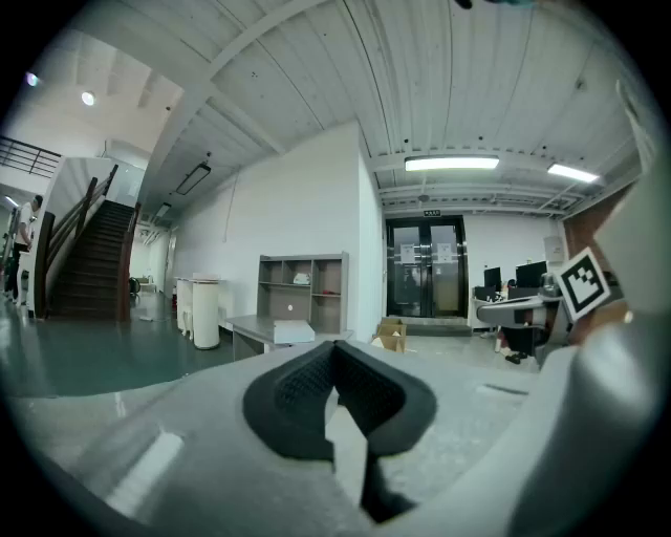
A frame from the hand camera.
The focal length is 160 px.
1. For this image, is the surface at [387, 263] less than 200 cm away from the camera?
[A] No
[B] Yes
[A] No
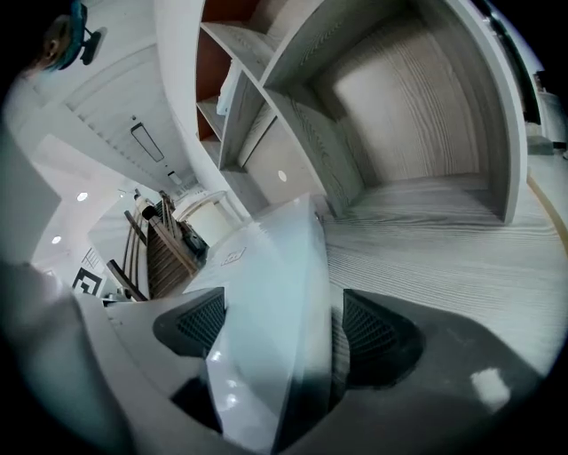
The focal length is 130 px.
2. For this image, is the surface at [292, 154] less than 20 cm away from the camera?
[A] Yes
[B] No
[B] No
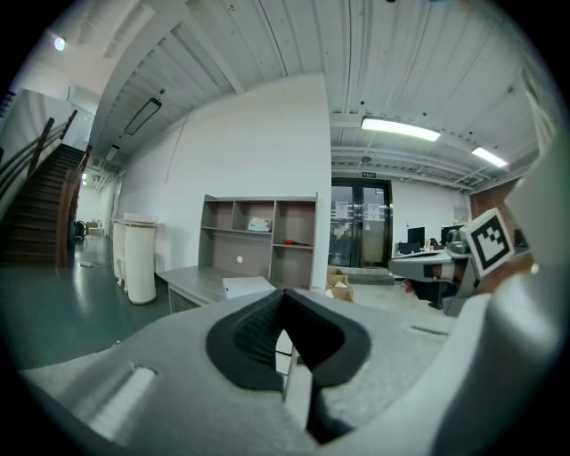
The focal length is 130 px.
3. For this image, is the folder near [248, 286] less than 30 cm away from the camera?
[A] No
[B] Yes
[A] No
